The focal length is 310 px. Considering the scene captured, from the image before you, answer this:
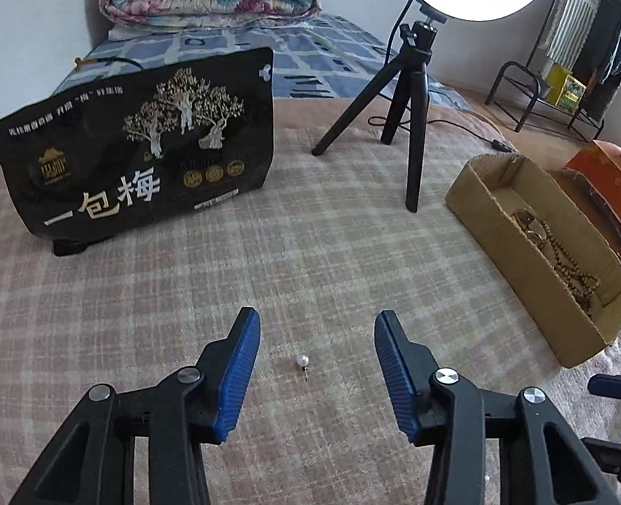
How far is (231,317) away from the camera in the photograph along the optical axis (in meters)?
0.221

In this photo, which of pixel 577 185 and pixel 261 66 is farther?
pixel 577 185

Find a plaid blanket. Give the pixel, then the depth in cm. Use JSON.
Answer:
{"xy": [162, 302], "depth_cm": 21.6}

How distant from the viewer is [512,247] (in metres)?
0.263

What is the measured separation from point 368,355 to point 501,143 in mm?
499

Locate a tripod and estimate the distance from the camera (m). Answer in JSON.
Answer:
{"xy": [393, 112], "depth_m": 0.352}

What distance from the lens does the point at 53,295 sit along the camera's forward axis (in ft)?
0.637

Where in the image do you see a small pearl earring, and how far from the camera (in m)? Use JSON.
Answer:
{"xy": [302, 363], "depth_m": 0.208}

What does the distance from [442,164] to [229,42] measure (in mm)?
633

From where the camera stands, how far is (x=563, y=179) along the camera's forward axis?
1.238 metres

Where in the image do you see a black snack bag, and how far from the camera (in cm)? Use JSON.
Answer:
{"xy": [138, 142], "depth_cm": 19.9}

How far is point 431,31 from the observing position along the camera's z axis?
0.728 ft

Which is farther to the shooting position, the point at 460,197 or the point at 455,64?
the point at 455,64

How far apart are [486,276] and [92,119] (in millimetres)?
379

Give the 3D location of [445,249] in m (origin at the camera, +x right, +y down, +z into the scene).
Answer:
(0.140, -0.002, 0.299)

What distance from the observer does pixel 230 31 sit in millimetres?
731

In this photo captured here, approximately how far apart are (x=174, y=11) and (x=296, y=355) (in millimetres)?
977

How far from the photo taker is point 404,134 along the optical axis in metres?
0.432

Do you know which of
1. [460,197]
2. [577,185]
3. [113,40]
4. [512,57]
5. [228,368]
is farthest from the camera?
[512,57]

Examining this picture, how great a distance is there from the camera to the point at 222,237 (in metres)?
0.264

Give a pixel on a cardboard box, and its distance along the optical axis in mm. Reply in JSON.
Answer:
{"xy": [513, 242], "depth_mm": 258}

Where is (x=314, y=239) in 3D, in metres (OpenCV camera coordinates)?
(0.004, -0.012, 0.280)
